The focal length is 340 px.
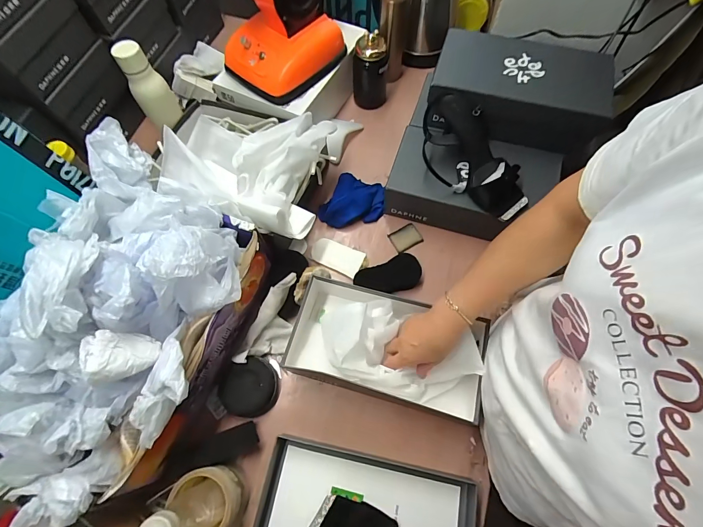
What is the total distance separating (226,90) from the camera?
27.85 inches

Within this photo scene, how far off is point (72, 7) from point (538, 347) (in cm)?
88.7

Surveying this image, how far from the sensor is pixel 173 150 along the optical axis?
1.783 ft

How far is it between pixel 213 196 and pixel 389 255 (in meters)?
0.335

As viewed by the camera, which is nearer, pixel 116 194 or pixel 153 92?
pixel 116 194

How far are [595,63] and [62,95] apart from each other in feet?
3.149

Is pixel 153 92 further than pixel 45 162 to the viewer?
Yes

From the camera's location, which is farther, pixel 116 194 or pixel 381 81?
pixel 381 81

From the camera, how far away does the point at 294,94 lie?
67.6cm

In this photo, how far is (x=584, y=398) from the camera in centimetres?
25.3

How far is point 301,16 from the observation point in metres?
0.643

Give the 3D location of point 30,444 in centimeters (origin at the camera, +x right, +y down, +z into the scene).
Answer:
(-35.5, 20.0, 37.4)

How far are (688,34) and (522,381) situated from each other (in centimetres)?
77.1

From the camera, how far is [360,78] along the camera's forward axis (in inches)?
30.20

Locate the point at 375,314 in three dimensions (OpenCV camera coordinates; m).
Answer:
(0.037, 0.080, 0.530)

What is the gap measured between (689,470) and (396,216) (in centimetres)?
57.0

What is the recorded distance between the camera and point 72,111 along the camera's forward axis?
0.646 m

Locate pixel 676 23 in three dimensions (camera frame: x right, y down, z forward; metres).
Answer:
(0.618, -0.456, 0.644)

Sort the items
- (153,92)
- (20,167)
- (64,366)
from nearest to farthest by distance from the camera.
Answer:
(64,366)
(20,167)
(153,92)

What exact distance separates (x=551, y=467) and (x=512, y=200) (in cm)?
41.5

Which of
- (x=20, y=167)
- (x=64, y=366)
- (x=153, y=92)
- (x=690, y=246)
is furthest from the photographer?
(x=153, y=92)

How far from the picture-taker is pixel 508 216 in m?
0.573

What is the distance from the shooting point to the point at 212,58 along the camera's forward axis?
851 millimetres
